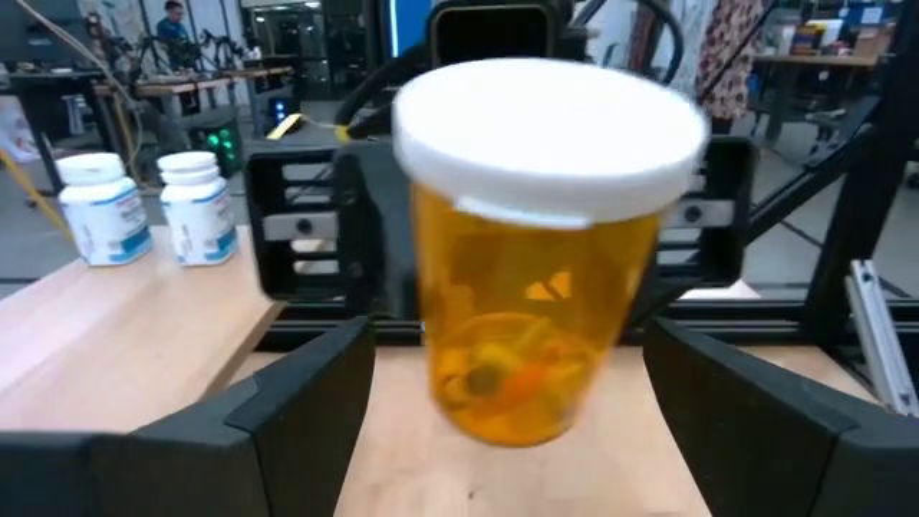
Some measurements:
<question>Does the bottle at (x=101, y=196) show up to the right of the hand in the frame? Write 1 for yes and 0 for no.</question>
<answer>0</answer>
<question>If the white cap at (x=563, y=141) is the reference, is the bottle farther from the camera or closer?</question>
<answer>farther</answer>
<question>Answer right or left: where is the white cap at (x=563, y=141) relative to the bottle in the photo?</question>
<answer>right</answer>
